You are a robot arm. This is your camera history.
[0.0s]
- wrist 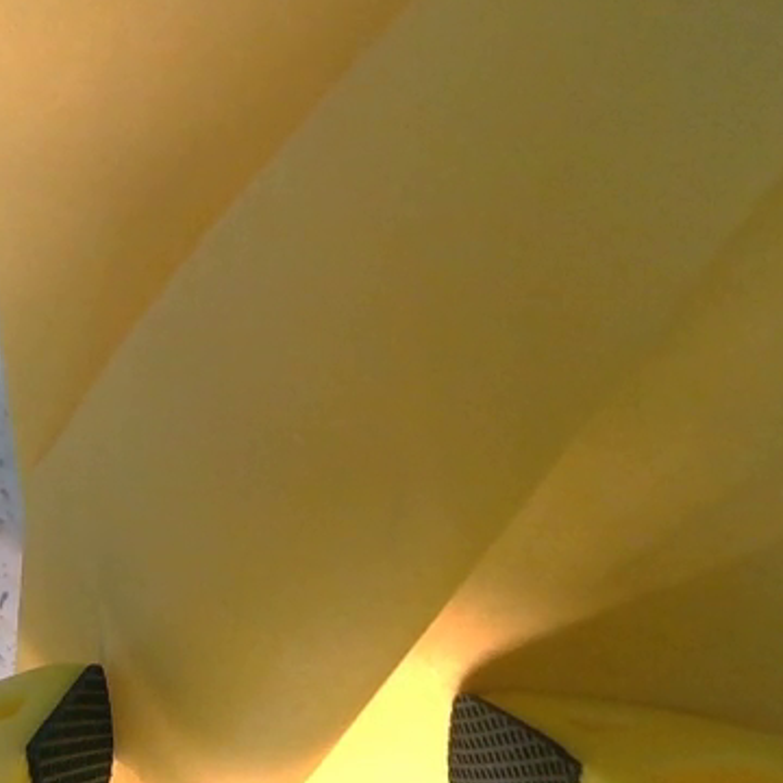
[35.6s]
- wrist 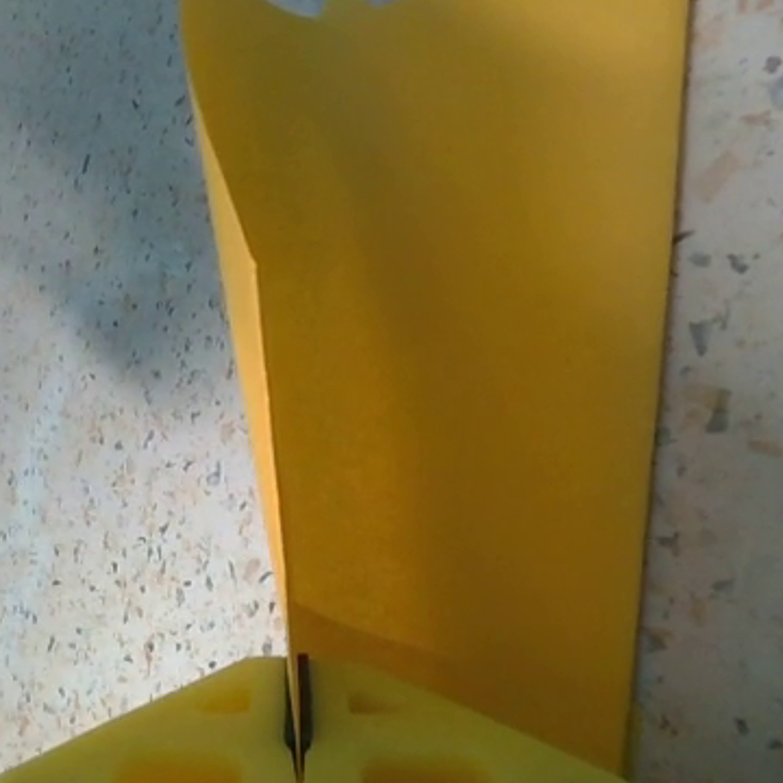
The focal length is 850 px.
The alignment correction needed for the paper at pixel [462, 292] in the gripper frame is 2.1 centimetres right and 3.4 centimetres up.
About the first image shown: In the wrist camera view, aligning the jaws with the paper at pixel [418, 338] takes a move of 0.8 centimetres right and 4.7 centimetres up.
